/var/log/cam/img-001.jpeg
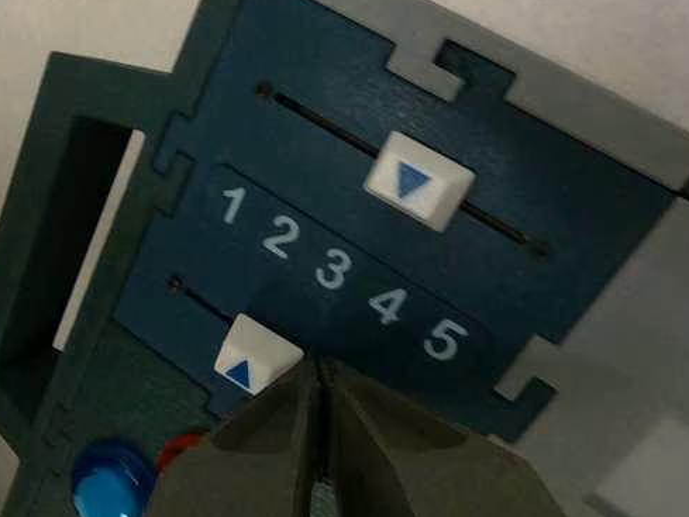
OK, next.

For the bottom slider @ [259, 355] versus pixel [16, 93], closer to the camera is the bottom slider @ [259, 355].
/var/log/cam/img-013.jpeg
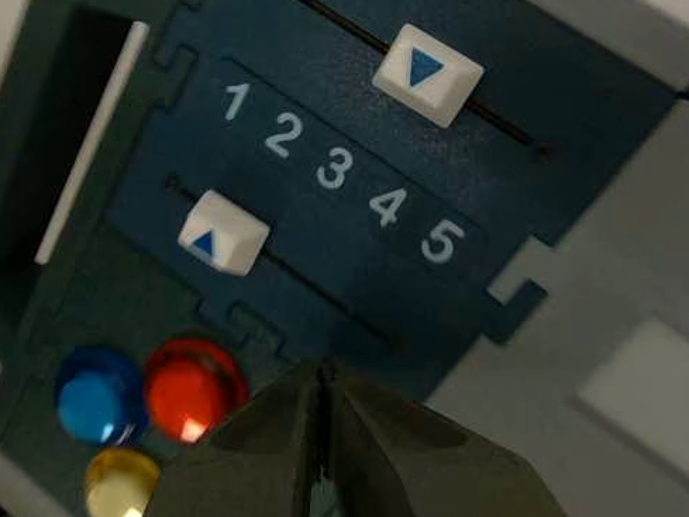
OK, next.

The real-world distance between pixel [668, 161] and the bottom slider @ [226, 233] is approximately 9.5 cm.
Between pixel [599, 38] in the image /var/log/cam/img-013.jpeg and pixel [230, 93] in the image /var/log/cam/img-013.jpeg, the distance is 8.1 cm.
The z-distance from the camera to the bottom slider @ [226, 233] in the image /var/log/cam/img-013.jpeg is 14.0 cm.
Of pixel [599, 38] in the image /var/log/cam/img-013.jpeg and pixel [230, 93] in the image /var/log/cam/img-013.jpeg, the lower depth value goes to pixel [599, 38] in the image /var/log/cam/img-013.jpeg.
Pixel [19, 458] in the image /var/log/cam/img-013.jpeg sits 19.4 cm from the camera.
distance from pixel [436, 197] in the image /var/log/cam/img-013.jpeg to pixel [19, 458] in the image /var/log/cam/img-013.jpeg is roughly 16.6 cm
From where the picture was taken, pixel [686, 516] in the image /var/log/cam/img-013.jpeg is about 14.2 cm away.
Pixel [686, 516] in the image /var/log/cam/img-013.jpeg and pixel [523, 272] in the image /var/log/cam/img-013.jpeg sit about 6.7 cm from each other.
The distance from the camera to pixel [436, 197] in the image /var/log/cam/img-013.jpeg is 13.9 cm.
